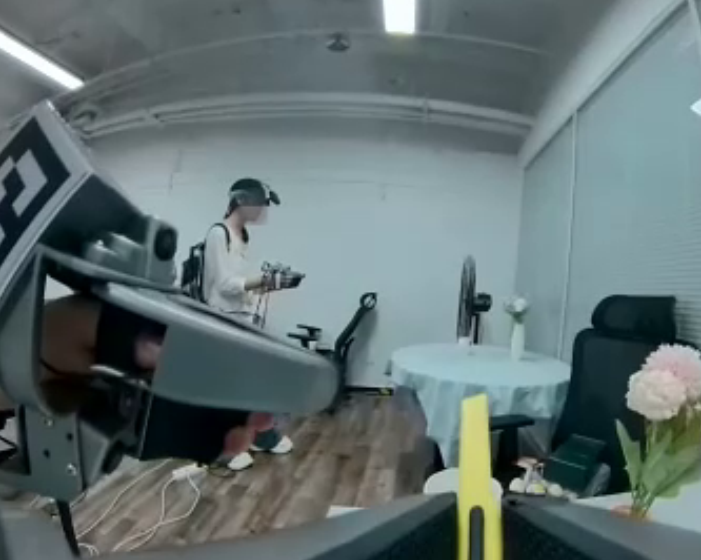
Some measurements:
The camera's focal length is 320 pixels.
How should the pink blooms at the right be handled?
Hold them gently by the stems
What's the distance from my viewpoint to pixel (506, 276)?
2.88 m
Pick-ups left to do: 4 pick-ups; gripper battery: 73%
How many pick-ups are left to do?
4 pick-ups
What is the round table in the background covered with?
A pale blue cloth is on the round table.
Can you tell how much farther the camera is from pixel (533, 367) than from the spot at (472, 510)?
1.32 m
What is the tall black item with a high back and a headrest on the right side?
An office chair
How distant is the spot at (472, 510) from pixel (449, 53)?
3.55 m
